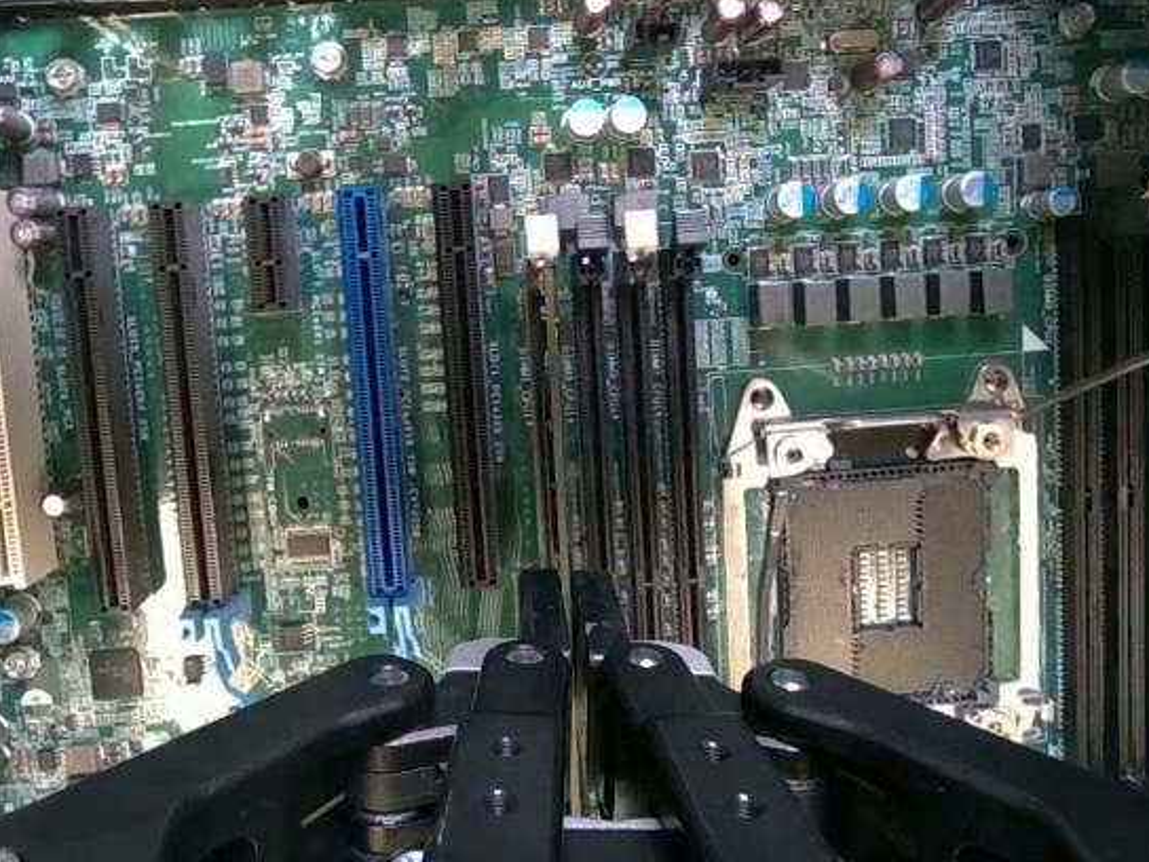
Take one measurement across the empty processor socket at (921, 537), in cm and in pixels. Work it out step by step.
True span: about 7.8 cm
Edges: (723, 541), (1040, 536)
Apparent span = sqrt((1040 - 723)^2 + (541 - 536)^2) = 317 px
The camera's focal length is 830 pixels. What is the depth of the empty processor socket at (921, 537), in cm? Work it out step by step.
Distance = focal length * true span / apparent span = 830 * 7.8 / 317 = 20.4 cm
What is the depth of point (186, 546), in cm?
18.7
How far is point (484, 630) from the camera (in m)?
0.197
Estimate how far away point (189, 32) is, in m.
0.185
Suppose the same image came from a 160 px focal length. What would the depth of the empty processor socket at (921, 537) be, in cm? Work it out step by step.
Distance = focal length * true span / apparent span = 160 * 7.8 / 317 = 3.9 cm
